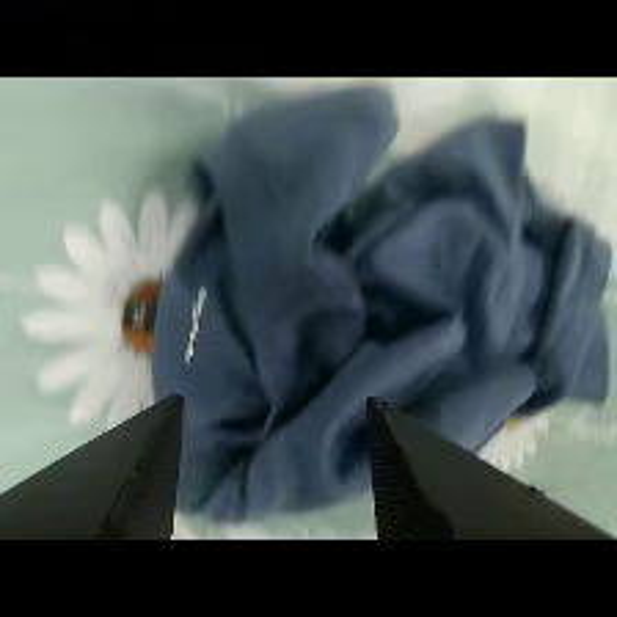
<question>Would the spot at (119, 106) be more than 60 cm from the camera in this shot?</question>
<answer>no</answer>
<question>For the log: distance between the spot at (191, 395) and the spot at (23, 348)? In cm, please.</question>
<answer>8.1 cm</answer>
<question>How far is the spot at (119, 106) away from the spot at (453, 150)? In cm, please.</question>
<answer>19.7 cm</answer>
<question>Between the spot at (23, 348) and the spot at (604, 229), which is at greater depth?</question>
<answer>the spot at (604, 229)</answer>
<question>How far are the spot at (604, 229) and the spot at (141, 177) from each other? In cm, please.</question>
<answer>39.8 cm</answer>
